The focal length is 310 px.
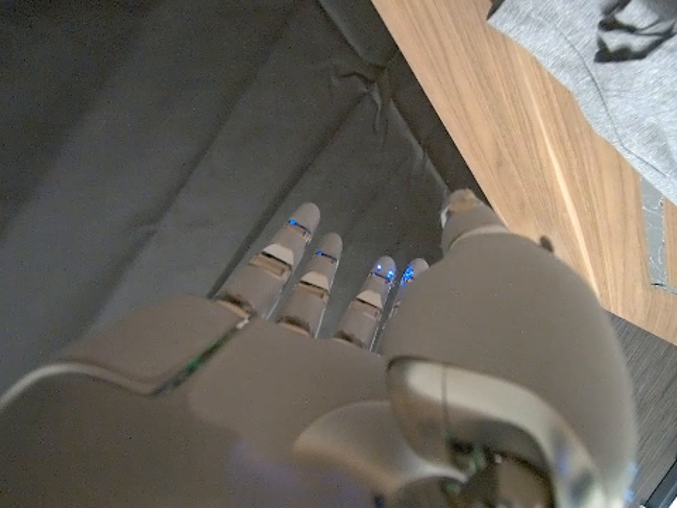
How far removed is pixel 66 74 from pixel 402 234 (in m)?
0.404

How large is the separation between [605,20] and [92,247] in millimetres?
452

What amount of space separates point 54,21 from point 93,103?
0.055 m

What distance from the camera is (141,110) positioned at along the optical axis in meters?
0.315

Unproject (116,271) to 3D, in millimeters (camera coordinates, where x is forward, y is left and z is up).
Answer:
(346, 224, -17)

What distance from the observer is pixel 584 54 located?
211 mm

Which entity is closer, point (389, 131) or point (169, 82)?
point (169, 82)

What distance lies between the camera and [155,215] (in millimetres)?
345

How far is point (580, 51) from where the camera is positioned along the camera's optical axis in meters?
0.213

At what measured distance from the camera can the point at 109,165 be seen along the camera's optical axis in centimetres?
31.8

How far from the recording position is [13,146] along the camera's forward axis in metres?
0.291

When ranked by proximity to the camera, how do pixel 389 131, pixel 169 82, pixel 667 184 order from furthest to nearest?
pixel 389 131, pixel 169 82, pixel 667 184

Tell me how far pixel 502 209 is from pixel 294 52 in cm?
42.4

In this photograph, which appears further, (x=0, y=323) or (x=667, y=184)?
(x=0, y=323)

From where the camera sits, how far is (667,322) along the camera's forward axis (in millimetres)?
454

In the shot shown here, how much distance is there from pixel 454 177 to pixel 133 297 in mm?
471

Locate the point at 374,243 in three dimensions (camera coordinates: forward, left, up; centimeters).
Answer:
(47.7, -5.8, 1.5)

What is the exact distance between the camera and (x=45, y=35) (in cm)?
27.8

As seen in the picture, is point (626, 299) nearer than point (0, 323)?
No

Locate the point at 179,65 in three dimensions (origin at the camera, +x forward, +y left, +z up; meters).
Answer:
(0.316, 0.147, 0.163)

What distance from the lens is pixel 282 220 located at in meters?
0.402

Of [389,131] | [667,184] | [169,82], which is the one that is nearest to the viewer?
[667,184]

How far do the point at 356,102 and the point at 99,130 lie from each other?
26.3 cm
